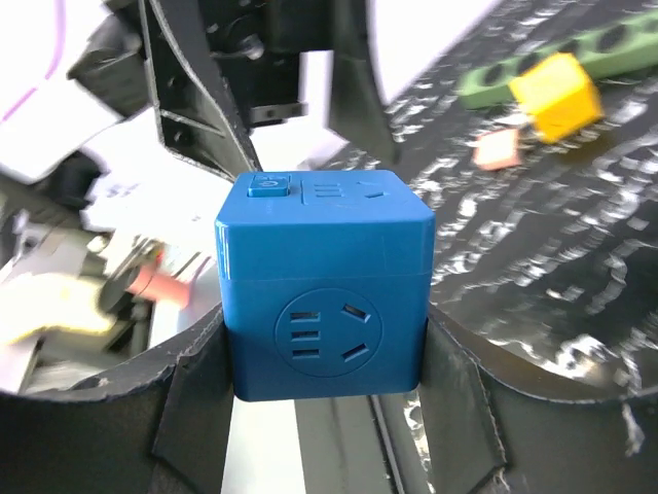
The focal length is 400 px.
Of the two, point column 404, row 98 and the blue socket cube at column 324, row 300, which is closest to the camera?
The blue socket cube at column 324, row 300
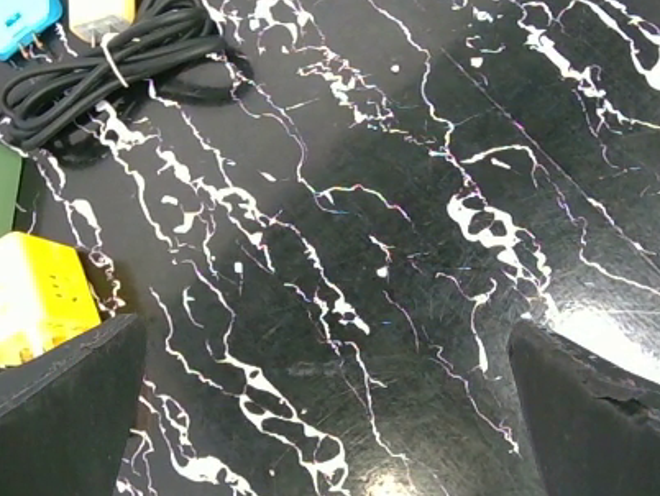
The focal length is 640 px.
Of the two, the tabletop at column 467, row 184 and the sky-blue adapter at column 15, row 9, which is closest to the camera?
The tabletop
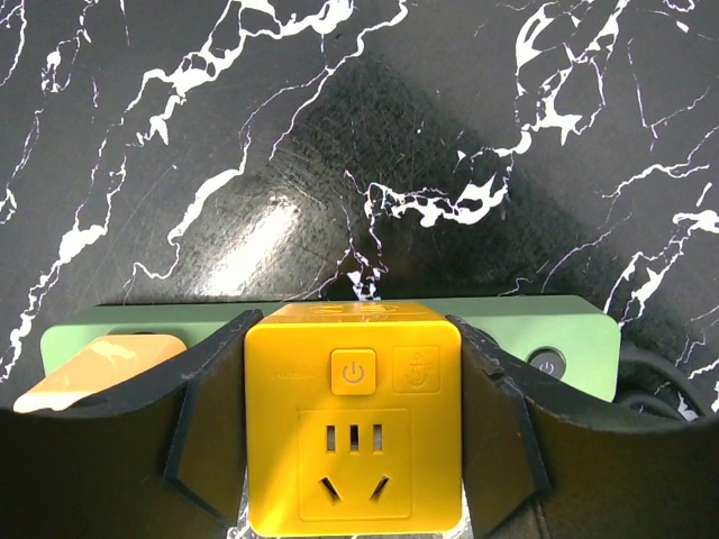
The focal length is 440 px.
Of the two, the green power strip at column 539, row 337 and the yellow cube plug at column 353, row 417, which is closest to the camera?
The yellow cube plug
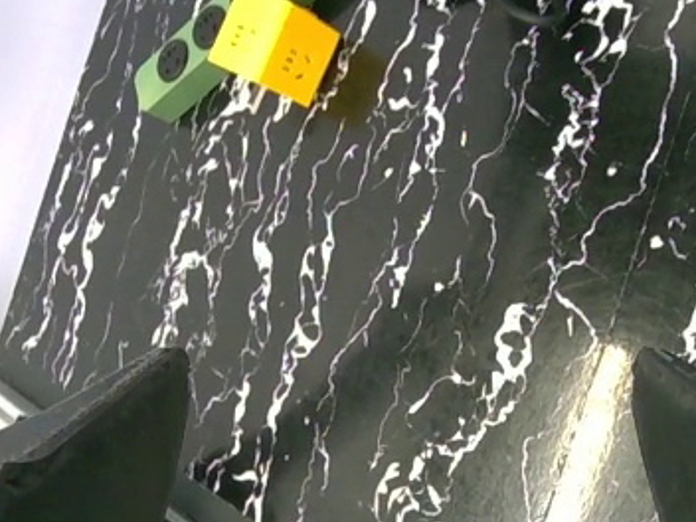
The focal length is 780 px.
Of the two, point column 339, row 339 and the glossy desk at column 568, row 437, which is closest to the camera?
The glossy desk at column 568, row 437
